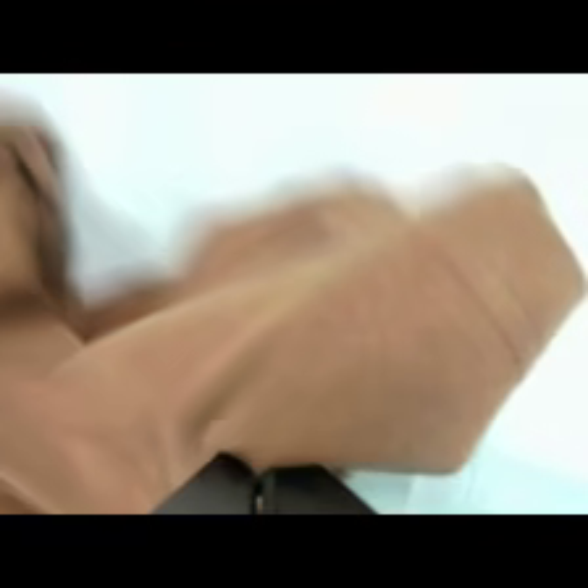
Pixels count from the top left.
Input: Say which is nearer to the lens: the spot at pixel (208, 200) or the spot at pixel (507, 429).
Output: spot at pixel (507, 429)
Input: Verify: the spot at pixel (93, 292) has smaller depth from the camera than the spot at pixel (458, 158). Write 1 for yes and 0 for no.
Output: 0
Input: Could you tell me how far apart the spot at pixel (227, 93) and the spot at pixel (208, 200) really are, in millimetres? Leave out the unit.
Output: 49
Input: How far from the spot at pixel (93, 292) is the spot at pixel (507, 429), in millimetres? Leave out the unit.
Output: 217
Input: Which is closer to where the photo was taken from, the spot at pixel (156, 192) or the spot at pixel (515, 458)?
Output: spot at pixel (515, 458)
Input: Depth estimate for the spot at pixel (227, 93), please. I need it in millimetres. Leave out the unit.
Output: 264
